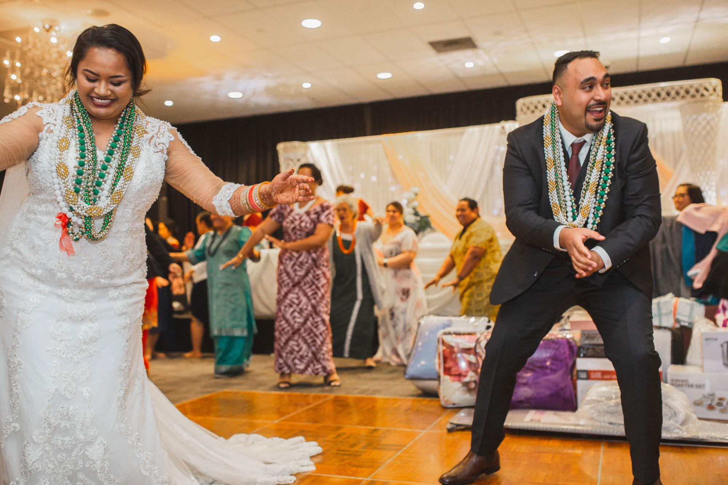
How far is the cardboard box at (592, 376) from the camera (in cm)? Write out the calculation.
Opposite edges: (578, 357), (578, 407)
Real size ≈ 25.4 cm
Size in the image = 407 - 357 = 50 px
Focal length ≈ 640 px
Distance = focal length · real size / size in the image = 640 · 25.4 / 50 = 325.1 cm
